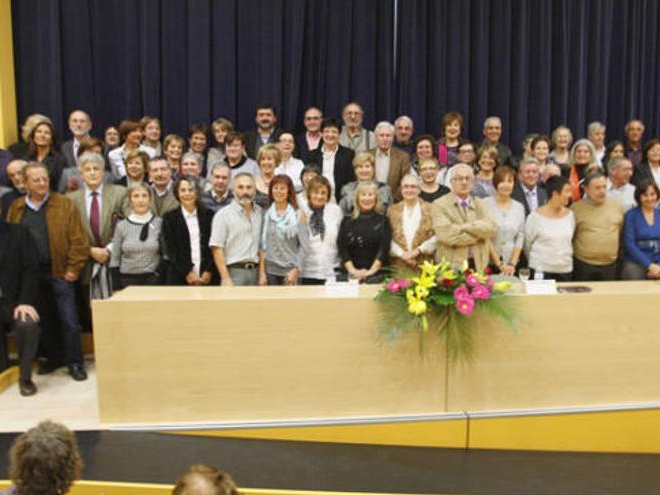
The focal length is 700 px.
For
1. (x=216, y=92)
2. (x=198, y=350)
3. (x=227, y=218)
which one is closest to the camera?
(x=198, y=350)

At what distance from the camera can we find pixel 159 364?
120 inches

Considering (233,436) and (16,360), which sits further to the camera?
(16,360)

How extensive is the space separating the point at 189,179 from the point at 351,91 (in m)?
2.51

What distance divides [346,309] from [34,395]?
1779mm

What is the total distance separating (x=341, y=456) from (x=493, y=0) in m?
4.90

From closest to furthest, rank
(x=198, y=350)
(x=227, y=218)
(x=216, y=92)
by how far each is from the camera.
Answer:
(x=198, y=350), (x=227, y=218), (x=216, y=92)

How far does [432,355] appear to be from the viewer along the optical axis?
3131 mm

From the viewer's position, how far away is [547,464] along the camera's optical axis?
3.02 meters

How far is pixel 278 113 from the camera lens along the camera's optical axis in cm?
617

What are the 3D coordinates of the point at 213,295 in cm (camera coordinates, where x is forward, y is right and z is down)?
(313, -52, 21)

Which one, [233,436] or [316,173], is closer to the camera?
[233,436]

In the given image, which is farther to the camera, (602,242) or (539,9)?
(539,9)

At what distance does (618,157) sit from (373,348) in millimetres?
2737

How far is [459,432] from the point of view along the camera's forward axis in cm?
313

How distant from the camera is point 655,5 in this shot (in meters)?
6.58

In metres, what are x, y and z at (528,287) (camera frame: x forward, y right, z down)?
(3.15, 0.90, 0.18)

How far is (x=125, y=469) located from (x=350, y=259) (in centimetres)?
180

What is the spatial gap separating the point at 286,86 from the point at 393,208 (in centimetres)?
242

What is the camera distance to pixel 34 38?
577 centimetres

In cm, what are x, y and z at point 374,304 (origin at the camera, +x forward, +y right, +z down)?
(307, 20, 25)

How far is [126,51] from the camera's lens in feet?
19.5

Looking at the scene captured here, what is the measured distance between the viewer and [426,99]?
6.43 metres
